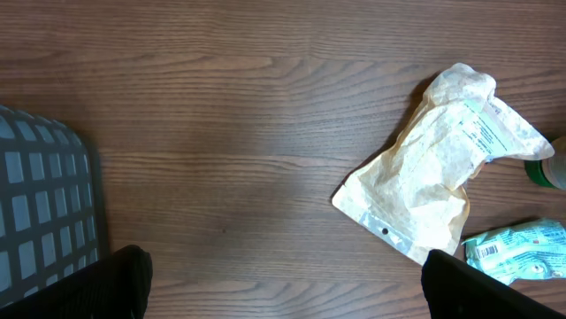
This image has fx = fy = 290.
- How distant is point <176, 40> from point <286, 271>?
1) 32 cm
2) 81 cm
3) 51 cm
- 1
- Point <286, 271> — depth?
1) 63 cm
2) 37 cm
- 2
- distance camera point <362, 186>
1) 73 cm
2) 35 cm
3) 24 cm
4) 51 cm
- 2
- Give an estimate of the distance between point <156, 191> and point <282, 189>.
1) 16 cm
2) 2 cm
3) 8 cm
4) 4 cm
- 1
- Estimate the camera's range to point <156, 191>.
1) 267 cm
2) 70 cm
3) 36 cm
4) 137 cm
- 3
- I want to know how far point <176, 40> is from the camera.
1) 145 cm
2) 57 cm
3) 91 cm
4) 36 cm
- 4
